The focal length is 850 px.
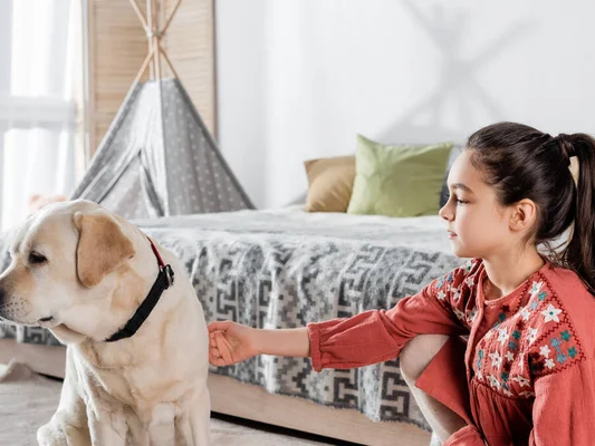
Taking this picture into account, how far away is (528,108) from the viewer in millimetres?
3752

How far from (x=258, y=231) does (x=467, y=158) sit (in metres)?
1.45

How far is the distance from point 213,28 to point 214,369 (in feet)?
9.99

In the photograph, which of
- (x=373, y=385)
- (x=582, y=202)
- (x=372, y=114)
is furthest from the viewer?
(x=372, y=114)

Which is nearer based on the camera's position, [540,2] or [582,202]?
[582,202]

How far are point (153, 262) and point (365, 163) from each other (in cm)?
242

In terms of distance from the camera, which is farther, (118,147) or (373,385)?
(118,147)

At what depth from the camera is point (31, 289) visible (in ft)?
4.32

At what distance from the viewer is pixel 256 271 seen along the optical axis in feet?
7.69

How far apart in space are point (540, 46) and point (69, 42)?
2878mm

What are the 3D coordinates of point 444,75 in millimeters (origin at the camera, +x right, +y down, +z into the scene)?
(697, -700, 4038)

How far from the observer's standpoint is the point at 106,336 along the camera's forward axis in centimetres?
139

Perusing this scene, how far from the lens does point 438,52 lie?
13.3 feet

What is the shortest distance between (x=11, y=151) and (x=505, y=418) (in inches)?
167

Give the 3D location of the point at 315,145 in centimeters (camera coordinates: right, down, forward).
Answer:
(10, -42, 457)

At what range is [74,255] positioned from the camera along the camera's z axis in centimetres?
133

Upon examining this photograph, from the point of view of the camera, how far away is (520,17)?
374 cm

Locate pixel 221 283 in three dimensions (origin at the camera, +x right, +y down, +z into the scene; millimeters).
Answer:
(-215, 172, 2406)

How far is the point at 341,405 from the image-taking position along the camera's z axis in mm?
2140

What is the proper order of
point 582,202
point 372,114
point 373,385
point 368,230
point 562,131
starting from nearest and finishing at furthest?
point 582,202 → point 373,385 → point 368,230 → point 562,131 → point 372,114

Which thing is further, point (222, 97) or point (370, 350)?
point (222, 97)

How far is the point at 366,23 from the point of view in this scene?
14.0 ft

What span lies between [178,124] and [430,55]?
49.2 inches
